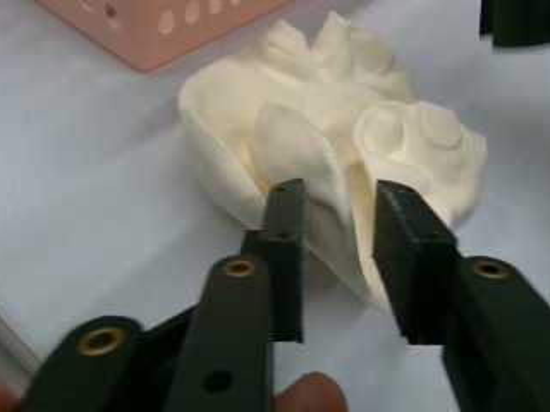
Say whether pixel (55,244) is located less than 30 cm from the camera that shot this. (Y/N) Y.
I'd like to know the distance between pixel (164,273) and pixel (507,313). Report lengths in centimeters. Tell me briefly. Straight-line distance, pixel (164,273) to pixel (507,313): 9.7 cm.
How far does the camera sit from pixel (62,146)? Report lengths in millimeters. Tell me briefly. The z-distance from the camera to pixel (62,146) is 141 mm.
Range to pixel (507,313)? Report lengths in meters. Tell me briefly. Pixel (507,313) lies at roughly 0.056 m from the camera.
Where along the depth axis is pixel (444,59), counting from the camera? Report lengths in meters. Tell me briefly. The z-distance from the camera to pixel (444,59) is 0.236 m.
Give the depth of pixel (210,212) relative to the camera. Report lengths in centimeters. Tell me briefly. Pixel (210,212) appears at a camera distance of 13.7 cm.
